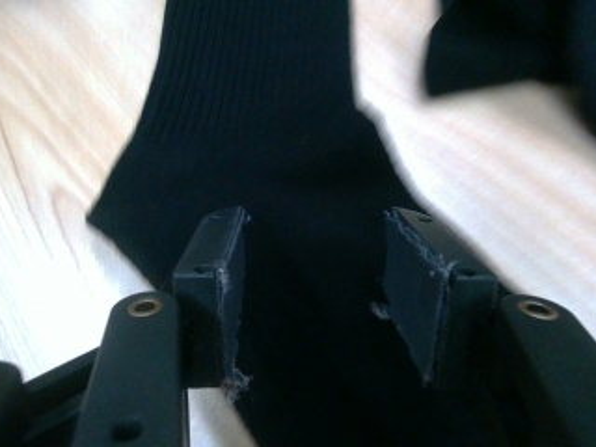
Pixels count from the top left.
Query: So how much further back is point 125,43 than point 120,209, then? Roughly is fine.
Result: Estimated 0.03 meters.
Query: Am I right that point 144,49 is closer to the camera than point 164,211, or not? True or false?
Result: false
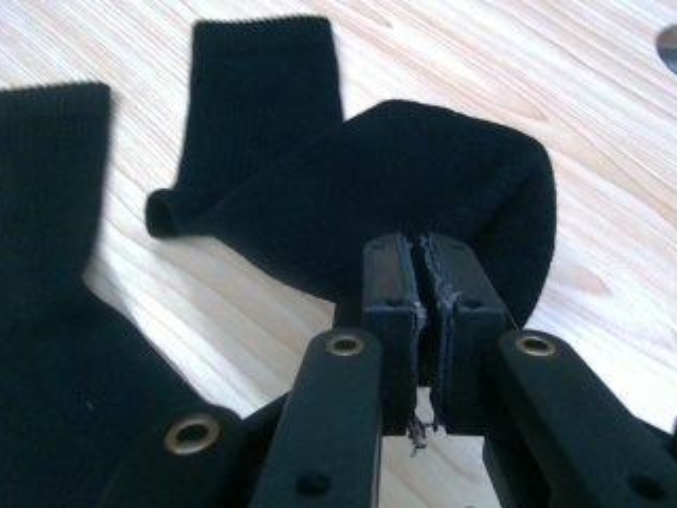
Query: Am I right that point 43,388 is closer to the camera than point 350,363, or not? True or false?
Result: false
